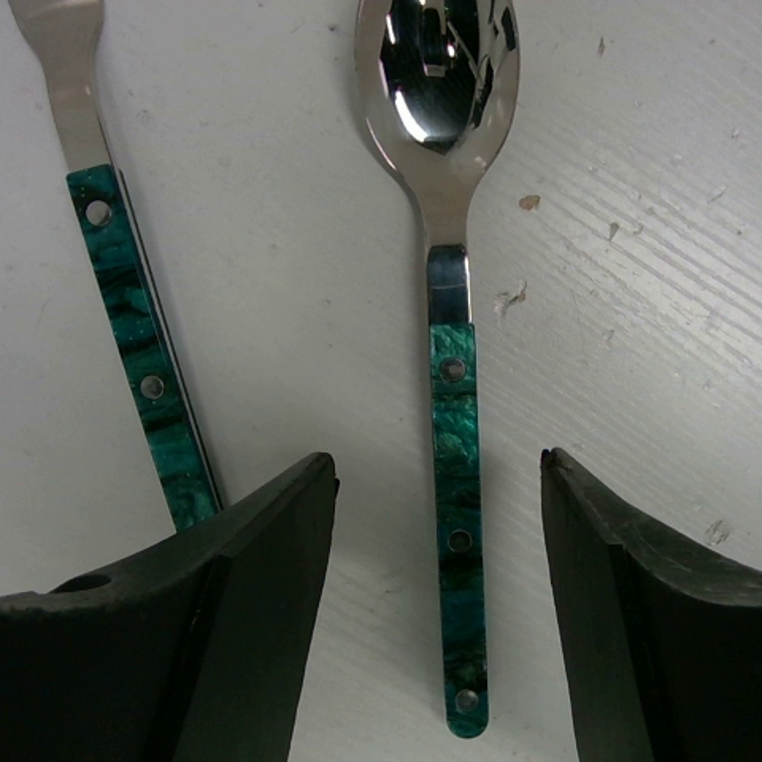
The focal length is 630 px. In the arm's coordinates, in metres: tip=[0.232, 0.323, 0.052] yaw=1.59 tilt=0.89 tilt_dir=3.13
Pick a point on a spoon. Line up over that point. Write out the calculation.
Spoon: pixel (435, 59)
Going straight down, the gripper lands at: (437, 459)
Offset right in the picture ≈ 0.001 m
Offset up in the picture ≈ 0.097 m
Picture right, in the arm's axes = (cos(yaw), sin(yaw)) = (cos(1.59), sin(1.59)) = (-0.019, 1.000)
Picture up, in the arm's axes = (-sin(yaw), cos(yaw)) = (-1.000, -0.019)
Move = offset right × picture right + offset up × picture up = 0.001 × (-0.019, 1.000) + 0.097 × (-1.000, -0.019) = (-0.097, -0.001) m
Target = tip + move = (0.232, 0.323) + (-0.097, -0.001) = (0.135, 0.322) m
Distance to move = √((-0.097)² + (-0.001)²) = 0.097 m
Lined up to begin with (within 0.02 m)? 0.097 ≥ 0.02, so no
